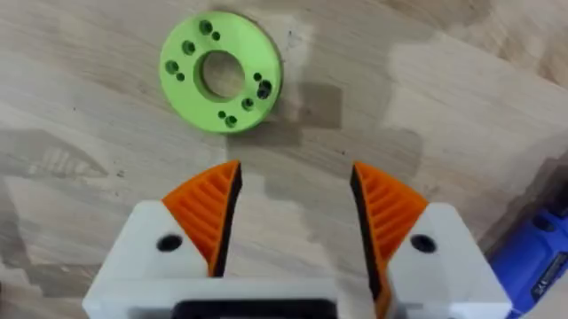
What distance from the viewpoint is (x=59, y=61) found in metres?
0.256

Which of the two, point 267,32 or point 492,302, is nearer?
point 492,302

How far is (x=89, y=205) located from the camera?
304mm

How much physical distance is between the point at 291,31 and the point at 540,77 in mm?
198

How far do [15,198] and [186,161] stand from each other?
0.172 metres

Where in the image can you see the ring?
(222, 72)

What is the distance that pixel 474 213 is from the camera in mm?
298

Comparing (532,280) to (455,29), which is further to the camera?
(532,280)

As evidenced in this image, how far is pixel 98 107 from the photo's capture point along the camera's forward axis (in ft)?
0.883

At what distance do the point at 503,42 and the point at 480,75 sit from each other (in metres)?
0.028

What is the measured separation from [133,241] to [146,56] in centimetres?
17.2

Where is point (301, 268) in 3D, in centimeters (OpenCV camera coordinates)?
(1.3, 11.3, 32.4)

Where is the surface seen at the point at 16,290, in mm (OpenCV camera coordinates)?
(-290, 145, 346)

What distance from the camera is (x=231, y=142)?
0.278m

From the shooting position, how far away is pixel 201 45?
23.0 centimetres

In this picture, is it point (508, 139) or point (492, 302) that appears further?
point (508, 139)

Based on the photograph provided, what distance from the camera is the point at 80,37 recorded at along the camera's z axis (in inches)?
9.80

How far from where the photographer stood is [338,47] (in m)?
0.248
